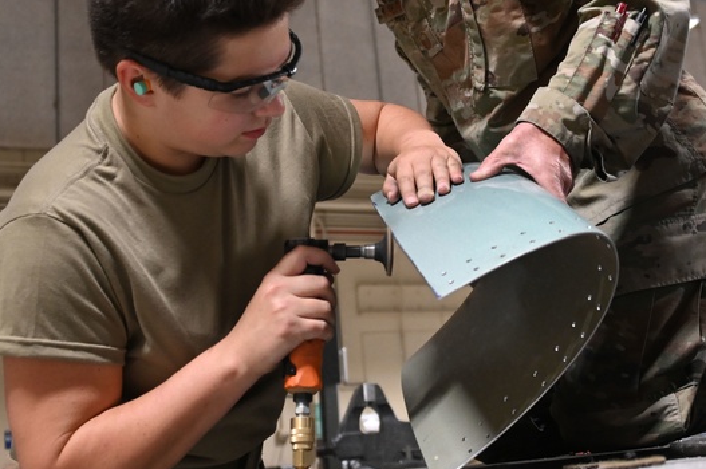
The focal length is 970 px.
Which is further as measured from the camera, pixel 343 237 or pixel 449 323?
pixel 343 237

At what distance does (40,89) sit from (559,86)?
18.6ft

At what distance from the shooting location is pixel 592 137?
1358 mm

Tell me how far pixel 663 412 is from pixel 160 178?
2.88ft

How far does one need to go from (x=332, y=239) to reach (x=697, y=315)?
17.7ft

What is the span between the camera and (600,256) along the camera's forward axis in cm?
123

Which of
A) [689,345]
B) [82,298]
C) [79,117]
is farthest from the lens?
[79,117]

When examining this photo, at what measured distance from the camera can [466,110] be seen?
1805 millimetres

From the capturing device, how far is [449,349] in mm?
1419

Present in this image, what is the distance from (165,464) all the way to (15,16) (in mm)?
5783

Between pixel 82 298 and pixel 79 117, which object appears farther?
pixel 79 117

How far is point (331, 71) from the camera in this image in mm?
7183

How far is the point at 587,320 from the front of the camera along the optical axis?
48.7 inches

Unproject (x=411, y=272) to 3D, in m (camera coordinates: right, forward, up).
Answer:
(0.45, 7.44, -0.29)

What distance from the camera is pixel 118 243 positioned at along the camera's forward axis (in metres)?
1.35

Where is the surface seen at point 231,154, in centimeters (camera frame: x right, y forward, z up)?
(-18, 143, 12)

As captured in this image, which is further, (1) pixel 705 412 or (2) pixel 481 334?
(1) pixel 705 412

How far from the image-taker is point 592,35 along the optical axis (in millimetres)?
1333

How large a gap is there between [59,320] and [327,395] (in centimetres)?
357

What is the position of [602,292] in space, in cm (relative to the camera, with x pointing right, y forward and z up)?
(31, 122, -7)

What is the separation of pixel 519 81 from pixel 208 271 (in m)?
0.63

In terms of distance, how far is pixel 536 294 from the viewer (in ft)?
4.38

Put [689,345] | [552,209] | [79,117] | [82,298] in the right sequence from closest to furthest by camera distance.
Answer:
[552,209] → [82,298] → [689,345] → [79,117]
